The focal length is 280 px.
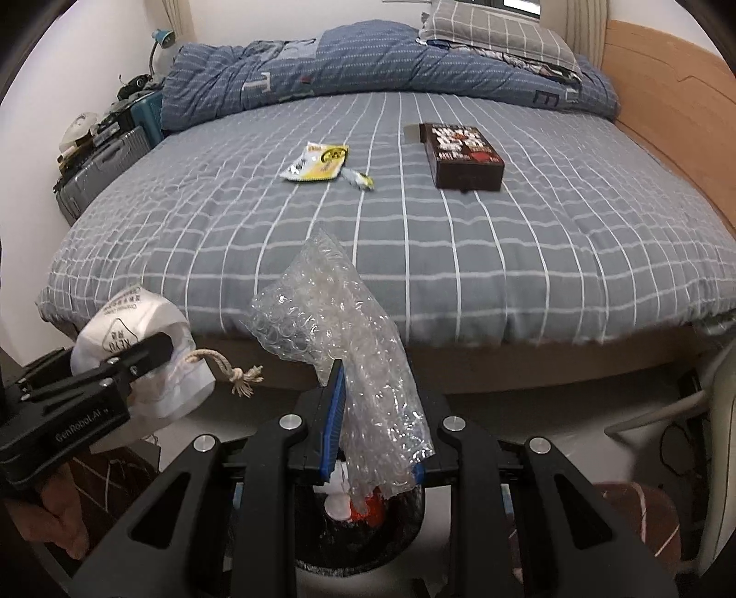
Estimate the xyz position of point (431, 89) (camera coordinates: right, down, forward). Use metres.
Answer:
(0.203, -0.751, 0.791)

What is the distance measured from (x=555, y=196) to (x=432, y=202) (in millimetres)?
209

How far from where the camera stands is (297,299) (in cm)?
13.7

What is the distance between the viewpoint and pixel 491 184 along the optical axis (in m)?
0.325

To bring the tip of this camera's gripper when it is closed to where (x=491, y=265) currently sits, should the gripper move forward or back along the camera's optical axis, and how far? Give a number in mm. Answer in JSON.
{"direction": "forward", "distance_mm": 126}

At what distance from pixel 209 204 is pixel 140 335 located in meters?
0.306

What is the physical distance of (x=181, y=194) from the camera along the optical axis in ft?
1.315

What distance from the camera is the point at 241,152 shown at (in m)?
0.504

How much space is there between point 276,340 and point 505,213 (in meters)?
0.285

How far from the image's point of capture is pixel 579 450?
20.69 inches

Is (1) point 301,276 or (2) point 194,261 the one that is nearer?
(1) point 301,276

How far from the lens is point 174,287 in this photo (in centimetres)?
27.4

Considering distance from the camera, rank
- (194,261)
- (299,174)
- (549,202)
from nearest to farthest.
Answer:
1. (194,261)
2. (549,202)
3. (299,174)

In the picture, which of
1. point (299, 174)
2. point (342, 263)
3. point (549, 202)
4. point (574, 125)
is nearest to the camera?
point (342, 263)

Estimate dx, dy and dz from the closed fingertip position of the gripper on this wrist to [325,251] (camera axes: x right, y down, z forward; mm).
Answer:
(-26, -61, 14)

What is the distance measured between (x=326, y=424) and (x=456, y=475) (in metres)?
0.039

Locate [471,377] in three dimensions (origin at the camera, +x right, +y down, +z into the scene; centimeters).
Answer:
(13.9, 11.1, 38.1)

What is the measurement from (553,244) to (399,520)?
43.5cm

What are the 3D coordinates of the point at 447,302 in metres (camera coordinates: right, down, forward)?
(0.066, 0.002, 0.252)

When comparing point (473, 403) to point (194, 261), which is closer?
point (194, 261)

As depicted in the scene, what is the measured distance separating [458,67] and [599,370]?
99.0 centimetres

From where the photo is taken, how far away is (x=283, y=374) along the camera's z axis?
0.400m

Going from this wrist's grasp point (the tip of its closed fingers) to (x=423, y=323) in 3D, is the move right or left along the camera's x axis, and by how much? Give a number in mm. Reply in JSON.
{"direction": "right", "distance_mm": 44}

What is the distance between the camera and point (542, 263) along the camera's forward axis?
250 millimetres

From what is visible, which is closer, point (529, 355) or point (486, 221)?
point (486, 221)

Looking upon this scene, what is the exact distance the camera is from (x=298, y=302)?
0.136 meters

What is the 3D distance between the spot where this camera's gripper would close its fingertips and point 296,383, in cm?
33.4
